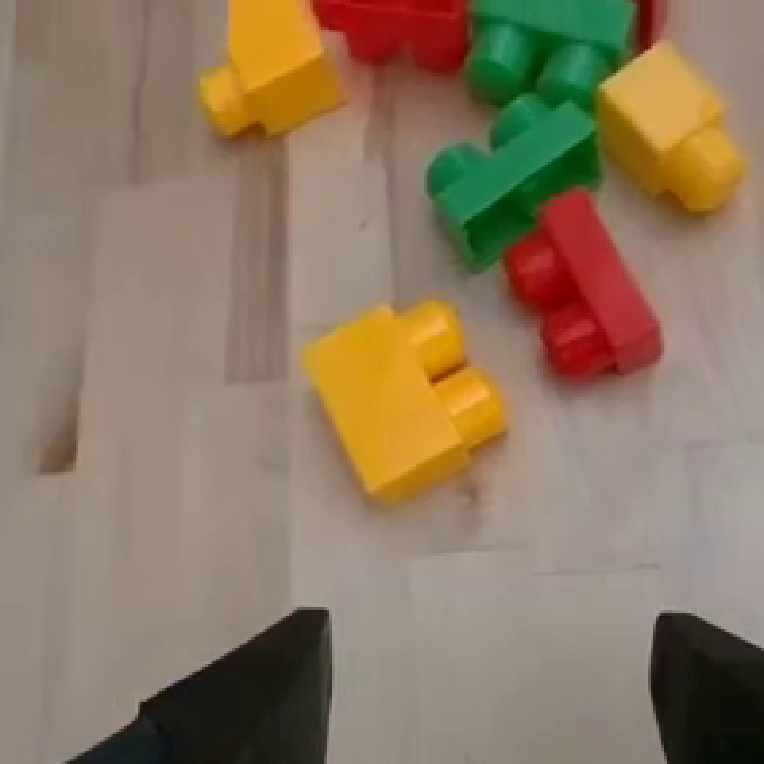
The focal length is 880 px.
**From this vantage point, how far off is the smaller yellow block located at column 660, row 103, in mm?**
316 millimeters.

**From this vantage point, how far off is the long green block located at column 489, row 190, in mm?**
321 millimeters.

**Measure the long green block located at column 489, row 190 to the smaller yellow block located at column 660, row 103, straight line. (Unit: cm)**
6.9 centimeters.

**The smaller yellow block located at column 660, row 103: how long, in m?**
0.062 meters.

